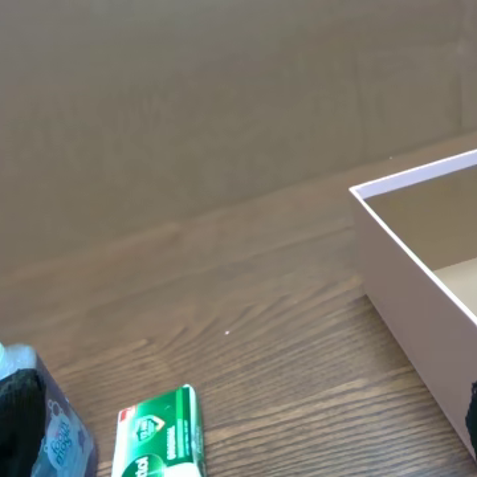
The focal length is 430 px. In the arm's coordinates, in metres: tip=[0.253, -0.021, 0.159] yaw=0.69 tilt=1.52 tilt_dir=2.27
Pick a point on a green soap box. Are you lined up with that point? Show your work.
Green soap box: pixel (160, 437)
Spot straight below the gripper: below the picture
Offset right in the picture: about -0.099 m
Offset up in the picture: about 0.106 m
Picture right, in the arm's axes = (cos(yaw), sin(yaw)) = (cos(0.69), sin(0.69)) = (0.771, 0.637)
Picture up, in the arm's axes = (-sin(yaw), cos(yaw)) = (-0.637, 0.771)
Move = offset right * picture right + offset up * picture up = -0.099 * (0.771, 0.637) + 0.106 * (-0.637, 0.771) = (-0.144, 0.019) m
Goal = tip + move = (0.253, -0.021) + (-0.144, 0.019) = (0.109, -0.002) m
Distance to move = sqrt((-0.144)^2 + 0.019^2) = 0.145 m
Lined up (within 0.02 m)? 0.145 >= 0.02, so no
